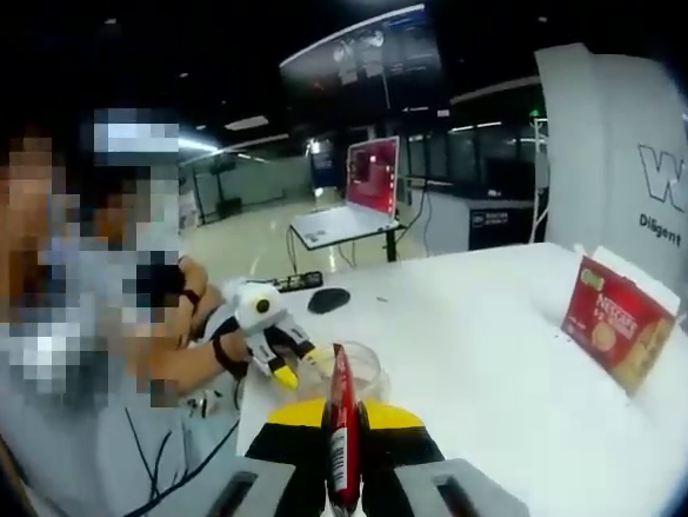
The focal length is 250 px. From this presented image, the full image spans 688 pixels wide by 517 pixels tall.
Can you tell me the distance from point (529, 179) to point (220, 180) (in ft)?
17.924

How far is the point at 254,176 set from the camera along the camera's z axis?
4.640 m

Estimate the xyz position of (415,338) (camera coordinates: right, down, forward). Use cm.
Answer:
(12.9, 14.1, 41.4)

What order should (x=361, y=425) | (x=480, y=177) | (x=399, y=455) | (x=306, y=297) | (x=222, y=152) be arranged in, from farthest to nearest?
(x=222, y=152) > (x=480, y=177) > (x=306, y=297) > (x=361, y=425) > (x=399, y=455)

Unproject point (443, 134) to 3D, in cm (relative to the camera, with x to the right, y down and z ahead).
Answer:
(187.9, -240.7, 406.3)

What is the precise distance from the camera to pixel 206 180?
4.488 meters

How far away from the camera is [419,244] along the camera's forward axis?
294.3cm

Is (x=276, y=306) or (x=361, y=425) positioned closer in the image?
(x=361, y=425)

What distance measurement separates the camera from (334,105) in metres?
0.646

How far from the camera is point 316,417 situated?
8.2 cm

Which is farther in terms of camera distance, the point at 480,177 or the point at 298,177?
the point at 298,177

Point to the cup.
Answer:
(361, 368)

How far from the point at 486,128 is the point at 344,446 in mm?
4393

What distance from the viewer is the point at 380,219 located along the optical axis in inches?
27.71

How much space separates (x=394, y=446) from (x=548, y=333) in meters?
0.491

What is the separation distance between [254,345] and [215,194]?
523.7cm

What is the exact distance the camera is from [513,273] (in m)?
0.594

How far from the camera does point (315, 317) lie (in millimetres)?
512
